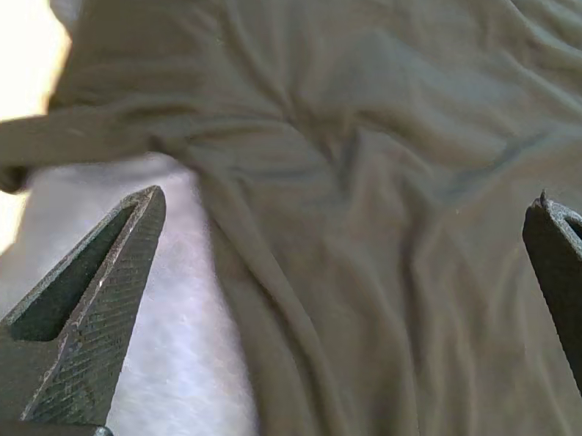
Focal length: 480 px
Which has the larger depth value, the point at (539, 117) or the point at (97, 350)?
Options: the point at (97, 350) | the point at (539, 117)
the point at (539, 117)
Checking: how far is the point at (457, 3) from my camera right now?
Options: 24.4 inches | 12.4 inches
12.4 inches
Find the depth of the point at (271, 45).
Options: 4.5 inches | 9.8 inches | 2.1 inches
9.8 inches
How far away from the viewer does the point at (310, 97) sit?
Options: 10.0 inches | 6.3 inches
10.0 inches
Is it the case that the point at (189, 313) is closer to the camera than the point at (475, 191)?
Options: No | Yes
Yes
